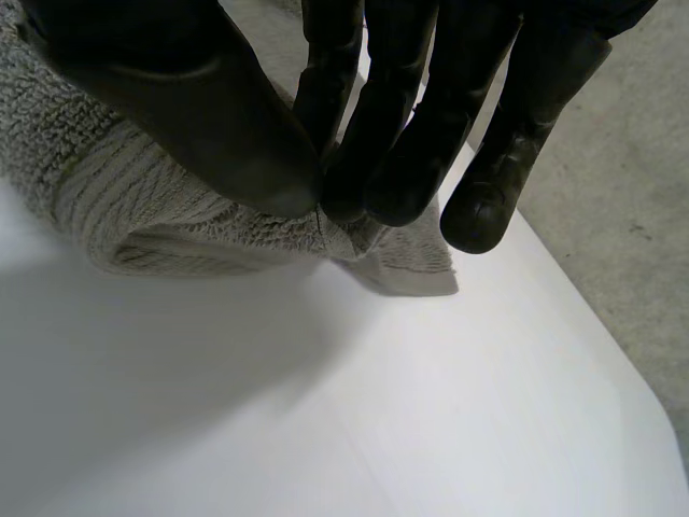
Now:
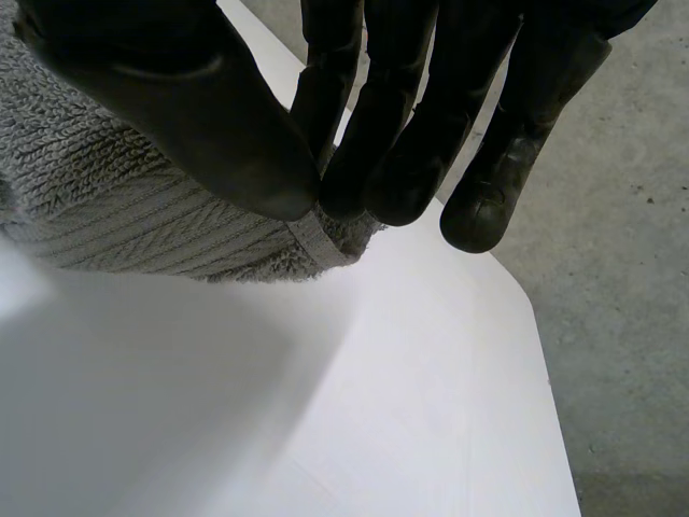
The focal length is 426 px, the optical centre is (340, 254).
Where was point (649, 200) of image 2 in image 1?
out of view
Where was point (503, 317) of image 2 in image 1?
[646, 444]
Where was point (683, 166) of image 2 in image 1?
out of view
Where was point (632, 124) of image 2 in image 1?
out of view
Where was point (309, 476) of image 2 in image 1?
out of view
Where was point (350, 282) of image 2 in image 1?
[505, 388]
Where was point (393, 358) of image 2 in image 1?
[544, 487]
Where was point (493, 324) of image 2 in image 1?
[637, 453]
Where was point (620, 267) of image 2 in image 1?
out of view
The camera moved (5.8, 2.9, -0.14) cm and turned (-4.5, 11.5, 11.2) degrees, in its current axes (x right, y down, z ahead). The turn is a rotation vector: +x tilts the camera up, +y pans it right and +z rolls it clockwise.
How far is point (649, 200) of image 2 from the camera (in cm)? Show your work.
In image 1: out of view, so can't triangulate
Estimated depth ≈ 58.1 cm
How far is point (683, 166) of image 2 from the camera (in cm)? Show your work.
In image 1: out of view, so can't triangulate
Estimated depth ≈ 55.5 cm
